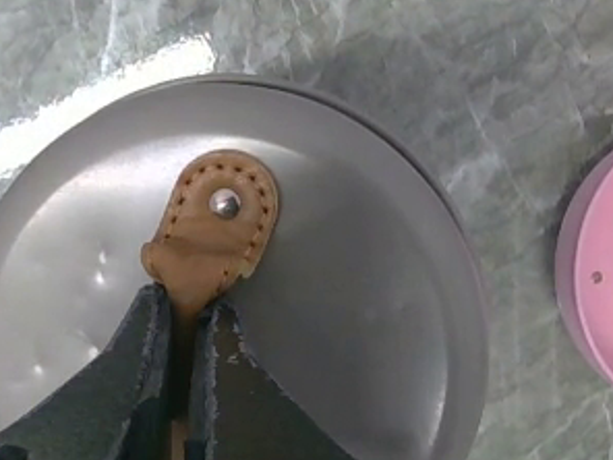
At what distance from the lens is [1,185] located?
315 mm

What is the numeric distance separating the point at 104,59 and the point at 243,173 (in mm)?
185

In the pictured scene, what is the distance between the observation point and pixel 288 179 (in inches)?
5.94

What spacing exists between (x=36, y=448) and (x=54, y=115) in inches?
10.09

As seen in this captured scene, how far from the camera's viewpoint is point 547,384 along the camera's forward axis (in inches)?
13.59

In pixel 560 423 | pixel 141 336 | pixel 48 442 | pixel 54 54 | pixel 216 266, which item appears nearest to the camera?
pixel 48 442

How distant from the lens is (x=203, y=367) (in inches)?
4.17

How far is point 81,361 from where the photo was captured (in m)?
0.152

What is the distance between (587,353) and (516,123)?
0.091 meters

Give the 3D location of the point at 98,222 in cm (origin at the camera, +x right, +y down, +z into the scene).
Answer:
(-3.9, -0.1, 15.0)

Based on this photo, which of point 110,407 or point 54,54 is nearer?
point 110,407

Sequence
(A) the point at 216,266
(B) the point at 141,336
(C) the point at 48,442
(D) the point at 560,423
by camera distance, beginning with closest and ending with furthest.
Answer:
(C) the point at 48,442 < (B) the point at 141,336 < (A) the point at 216,266 < (D) the point at 560,423

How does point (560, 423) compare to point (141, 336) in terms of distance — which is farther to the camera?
point (560, 423)

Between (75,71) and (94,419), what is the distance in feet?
0.816

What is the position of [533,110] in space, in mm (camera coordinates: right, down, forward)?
(88, -47, 325)

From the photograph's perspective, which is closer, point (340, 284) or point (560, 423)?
point (340, 284)

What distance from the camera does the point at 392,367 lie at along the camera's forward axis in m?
0.157

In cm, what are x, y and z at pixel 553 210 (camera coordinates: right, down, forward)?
(9.7, -0.8, 33.3)

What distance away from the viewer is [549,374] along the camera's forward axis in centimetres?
34.5

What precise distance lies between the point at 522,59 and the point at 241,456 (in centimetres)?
30.9

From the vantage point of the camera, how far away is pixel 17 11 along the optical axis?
304 millimetres

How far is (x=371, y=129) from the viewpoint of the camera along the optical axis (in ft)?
0.528

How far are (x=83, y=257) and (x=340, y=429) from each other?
0.059 m
